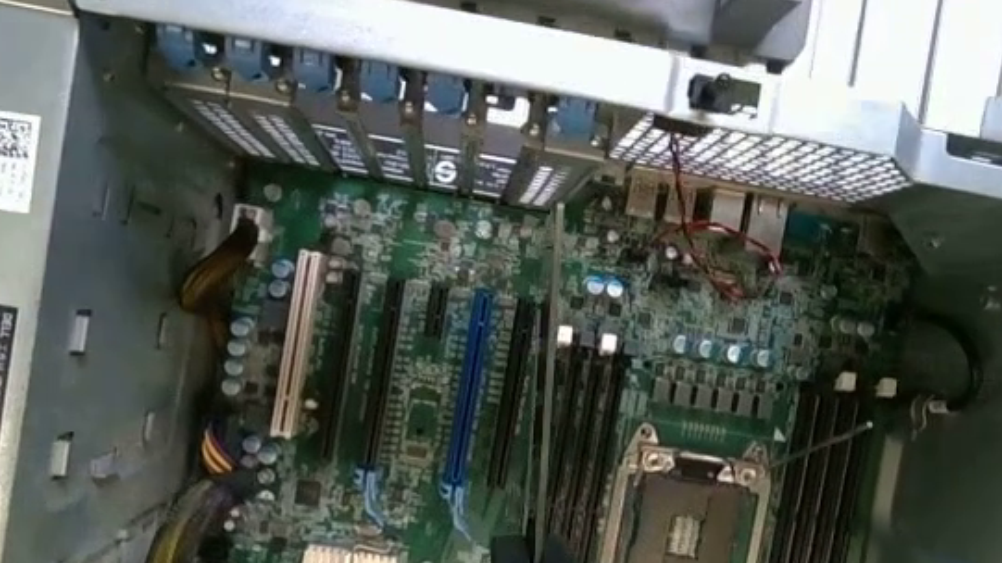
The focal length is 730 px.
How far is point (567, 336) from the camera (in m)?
0.334
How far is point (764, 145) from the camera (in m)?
0.261
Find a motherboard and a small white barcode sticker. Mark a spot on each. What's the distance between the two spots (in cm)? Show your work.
Motherboard: at (452, 371), depth: about 35.1 cm
Small white barcode sticker: at (13, 134), depth: about 19.2 cm
Offset across the image: about 13.1 cm
Depth offset = 35.1 - 19.2 = 15.9 cm
Straight-line distance = sqrt(offset across the image^2 + depth offset^2) = sqrt(13.1^2 + 15.9^2) = 20.6 cm
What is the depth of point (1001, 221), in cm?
24.6
